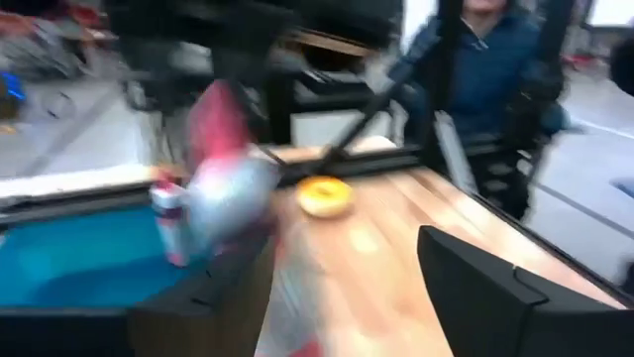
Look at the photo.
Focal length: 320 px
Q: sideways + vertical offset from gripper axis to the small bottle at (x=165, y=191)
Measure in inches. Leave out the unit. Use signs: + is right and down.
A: -7.0, 2.9
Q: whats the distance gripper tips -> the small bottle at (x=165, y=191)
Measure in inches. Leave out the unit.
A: 11.6
